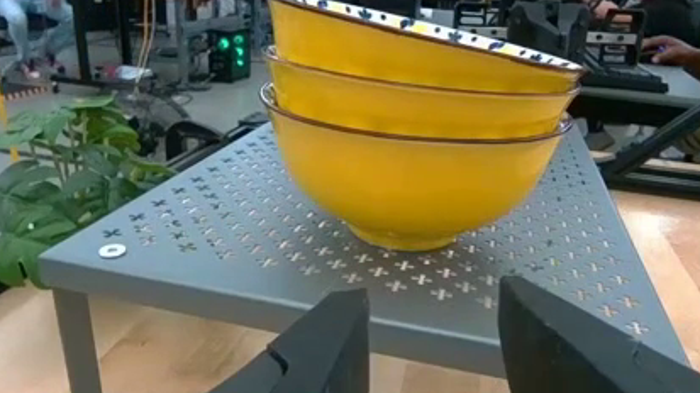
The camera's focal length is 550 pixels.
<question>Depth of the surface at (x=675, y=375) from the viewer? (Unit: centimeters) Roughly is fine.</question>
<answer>6</answer>
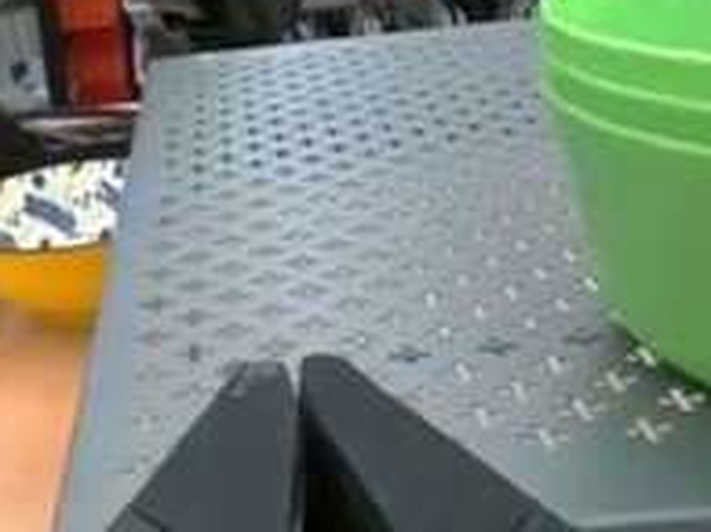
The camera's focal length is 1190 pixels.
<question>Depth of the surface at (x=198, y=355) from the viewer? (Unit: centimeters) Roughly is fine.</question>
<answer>23</answer>
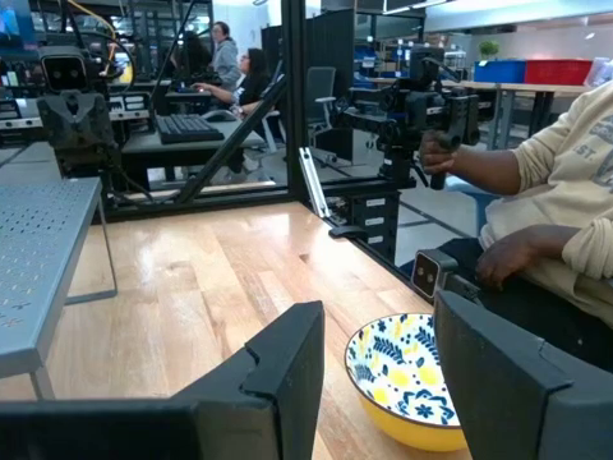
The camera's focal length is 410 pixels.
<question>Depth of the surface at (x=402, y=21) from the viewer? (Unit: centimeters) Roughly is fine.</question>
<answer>369</answer>
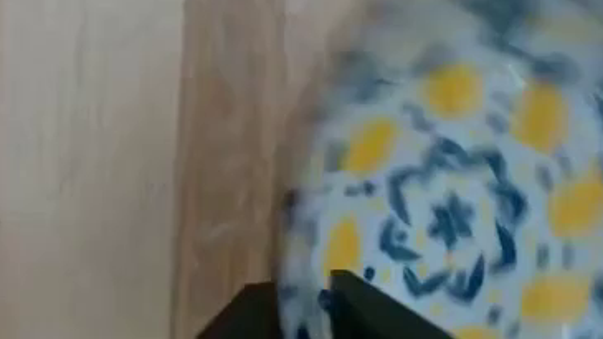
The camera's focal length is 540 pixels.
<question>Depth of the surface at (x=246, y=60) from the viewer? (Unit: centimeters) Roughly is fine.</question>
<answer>14</answer>
